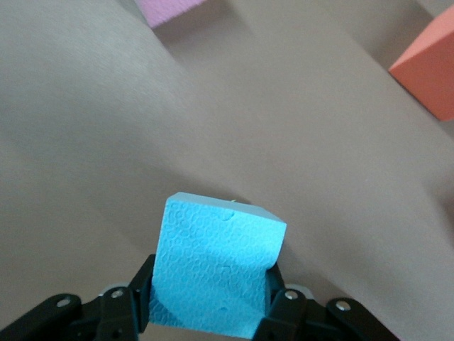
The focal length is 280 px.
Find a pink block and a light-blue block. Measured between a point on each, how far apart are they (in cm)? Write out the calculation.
Pink block: pixel (158, 12), depth ≈ 20.0 cm
Light-blue block: pixel (218, 245), depth ≈ 13.0 cm
Difference across the image ≈ 15.9 cm
Depth difference = 20.0 - 13.0 = 7.0 cm
Straight-line distance = √(difference across the image² + depth difference²) = √(15.9² + 7.0²) = 17.4 cm
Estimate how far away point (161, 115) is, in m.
0.20
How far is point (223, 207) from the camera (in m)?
0.13
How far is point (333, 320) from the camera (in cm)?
10.2
